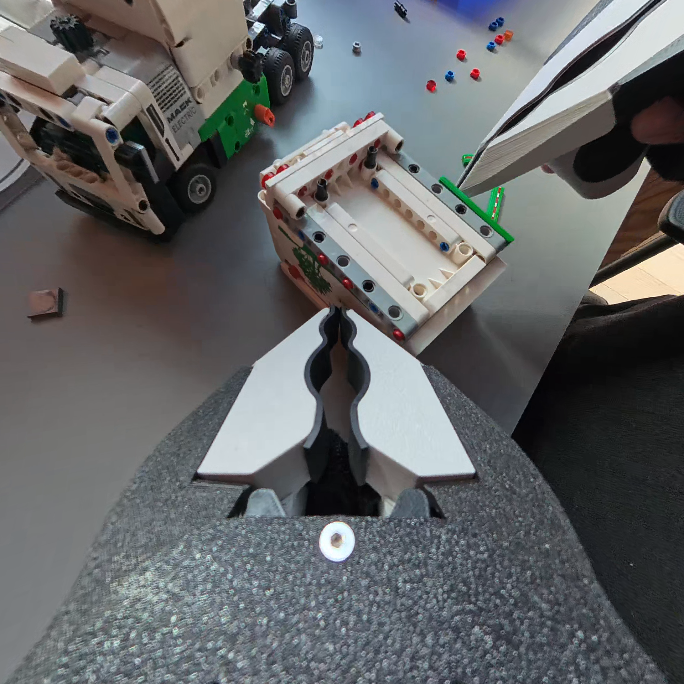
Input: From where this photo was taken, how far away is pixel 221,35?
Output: 15 cm
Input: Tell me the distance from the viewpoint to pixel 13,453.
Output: 14 cm
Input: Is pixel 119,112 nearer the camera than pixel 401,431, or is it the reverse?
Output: Pixel 401,431
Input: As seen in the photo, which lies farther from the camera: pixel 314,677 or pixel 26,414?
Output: Pixel 26,414
